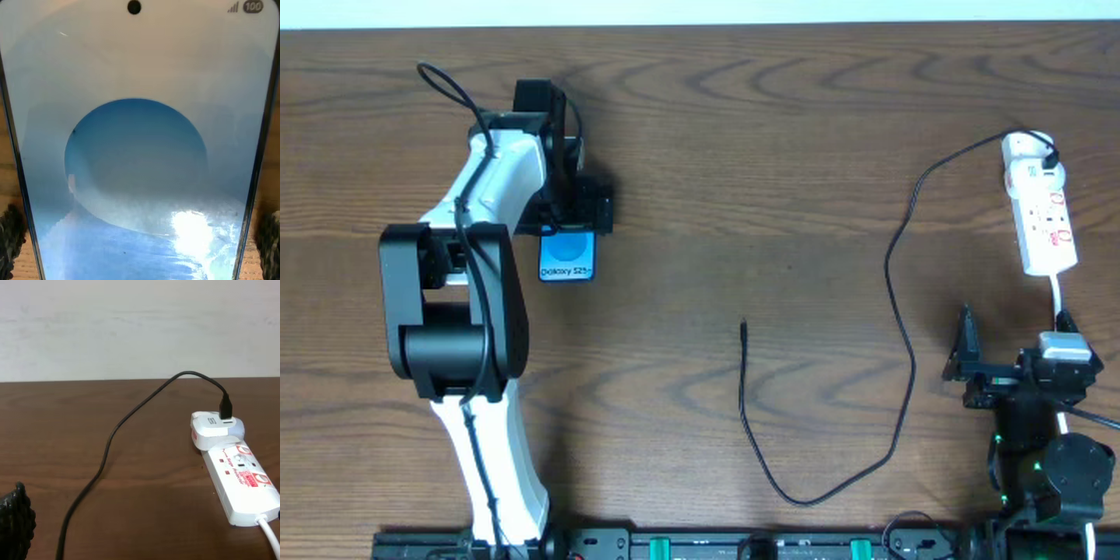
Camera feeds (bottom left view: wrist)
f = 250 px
Along the gripper's axis, how far is the socket at column 242, row 480 ahead of the jaws, in centimeters?

16.4

Figure out the distance from the fingertips to the white adapter at column 213, row 426. Use centimeters.

25.6

Give me the side offset to the socket at column 242, row 480, measured from the fingertips. Use centimeters. Positive means left.

-10.4

